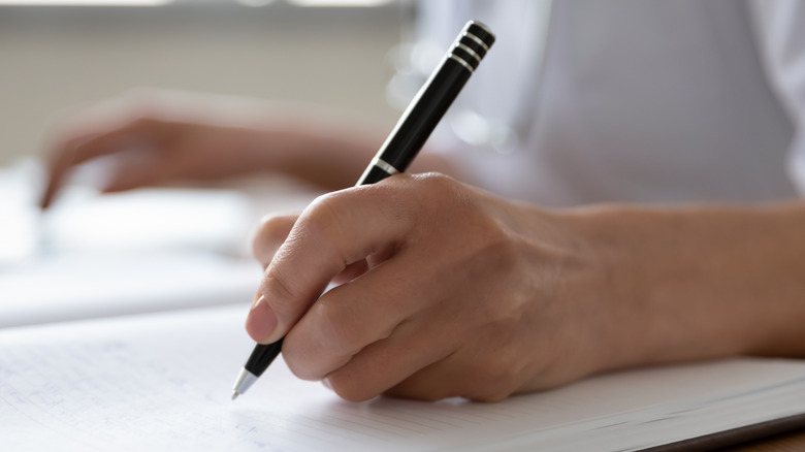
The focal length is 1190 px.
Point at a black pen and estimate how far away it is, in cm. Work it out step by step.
Position in the image: (403, 144)
Endpoints: (232, 398), (483, 27)
Apparent span = sqrt((483 - 232)**2 + (398 - 27)**2) = 448 px
Physical span ~ 13.3 cm
Distance from the camera = focal length * physical span / apparent span = 1190 * 13.3 / 448 = 35.3 cm
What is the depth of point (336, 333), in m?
0.333
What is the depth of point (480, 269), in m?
0.343
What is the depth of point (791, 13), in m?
0.457
